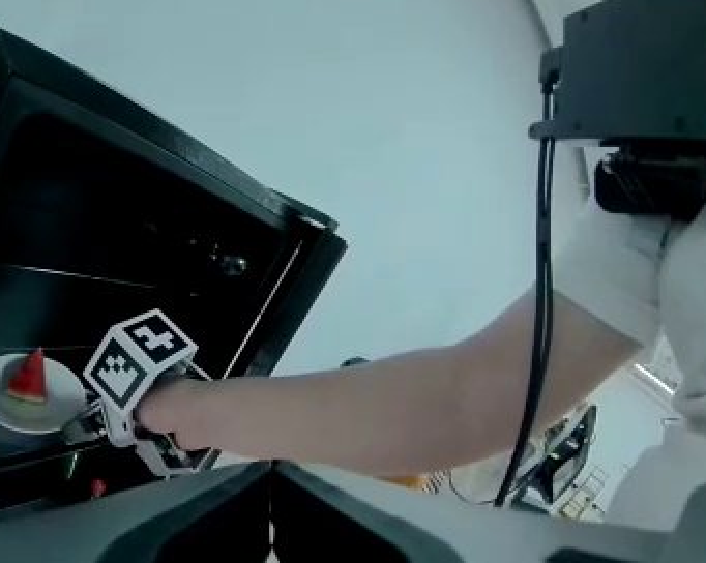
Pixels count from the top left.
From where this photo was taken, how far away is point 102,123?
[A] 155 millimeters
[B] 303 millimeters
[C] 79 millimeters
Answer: A
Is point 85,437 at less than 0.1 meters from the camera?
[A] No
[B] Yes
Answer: A
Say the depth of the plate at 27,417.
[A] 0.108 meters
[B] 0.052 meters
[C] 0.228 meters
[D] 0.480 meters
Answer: C
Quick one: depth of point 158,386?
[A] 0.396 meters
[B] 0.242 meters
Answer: B
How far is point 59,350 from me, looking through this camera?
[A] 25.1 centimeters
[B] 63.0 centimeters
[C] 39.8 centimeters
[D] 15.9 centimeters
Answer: C
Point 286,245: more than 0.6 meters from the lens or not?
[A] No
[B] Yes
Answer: A
